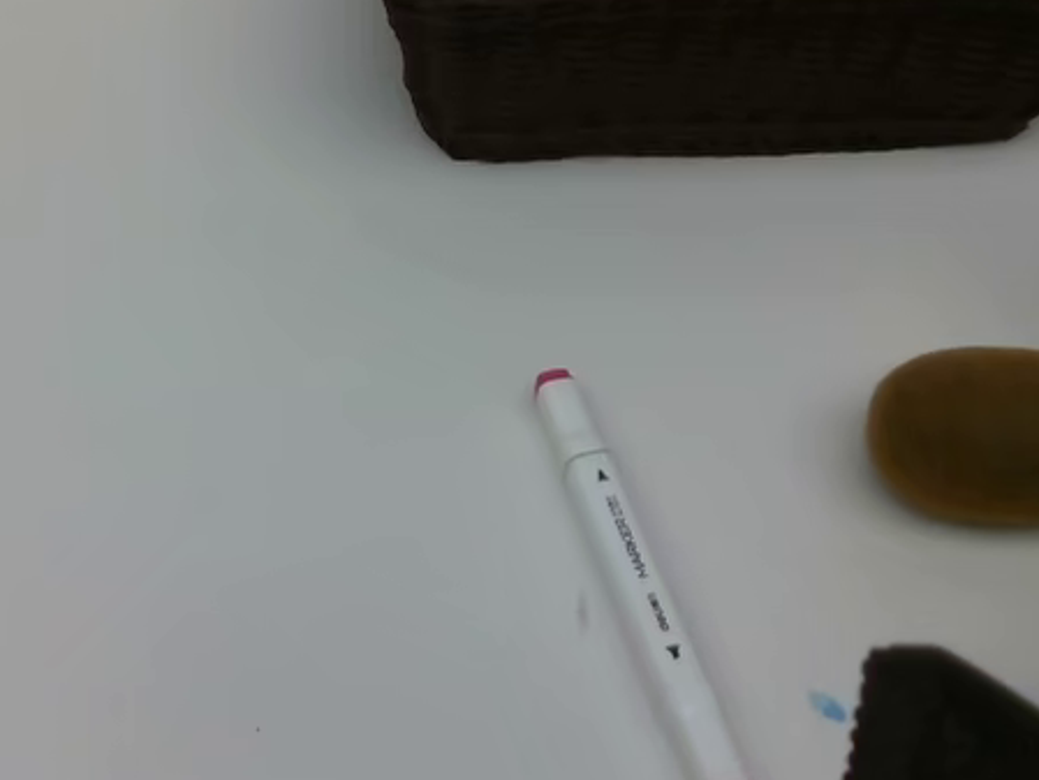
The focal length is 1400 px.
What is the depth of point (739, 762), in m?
0.372
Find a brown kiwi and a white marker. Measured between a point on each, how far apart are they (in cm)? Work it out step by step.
Brown kiwi: at (977, 436), depth: about 42.9 cm
White marker: at (639, 593), depth: about 40.4 cm
Difference in the image plane: about 11.5 cm
Depth difference = 42.9 - 40.4 = 2.5 cm
Total distance = sqrt(difference in the image plane^2 + depth difference^2) = sqrt(11.5^2 + 2.5^2) = 11.8 cm
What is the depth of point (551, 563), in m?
0.427
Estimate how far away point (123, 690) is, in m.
0.401
